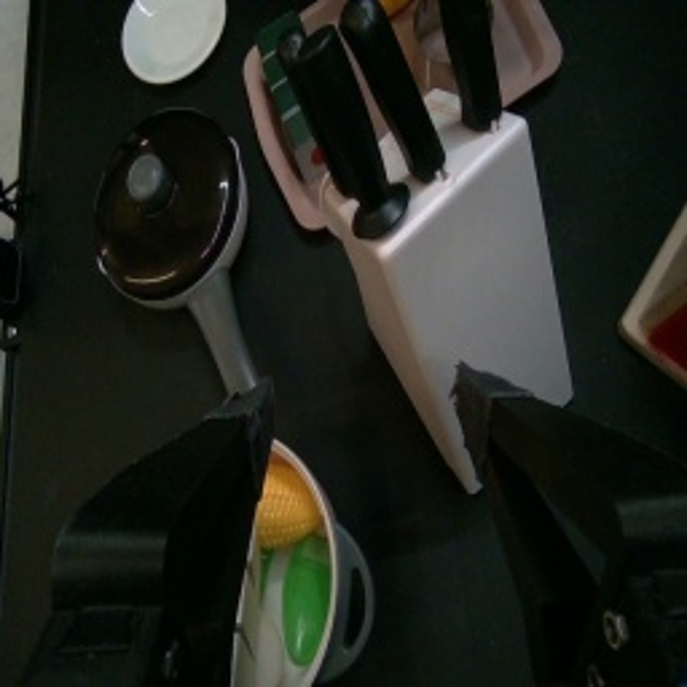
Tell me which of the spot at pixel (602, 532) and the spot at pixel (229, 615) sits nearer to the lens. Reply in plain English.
The spot at pixel (602, 532) is closest.
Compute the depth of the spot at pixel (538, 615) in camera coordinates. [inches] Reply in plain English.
Maybe 3.9 inches.
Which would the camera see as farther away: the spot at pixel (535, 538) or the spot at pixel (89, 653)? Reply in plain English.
That's the spot at pixel (535, 538).
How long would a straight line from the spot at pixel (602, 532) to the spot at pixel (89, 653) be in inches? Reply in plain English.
Close to 3.5 inches.
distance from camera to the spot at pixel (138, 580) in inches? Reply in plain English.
Close to 2.8 inches.
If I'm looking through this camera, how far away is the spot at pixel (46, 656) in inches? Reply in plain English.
It's roughly 2.6 inches from the lens.
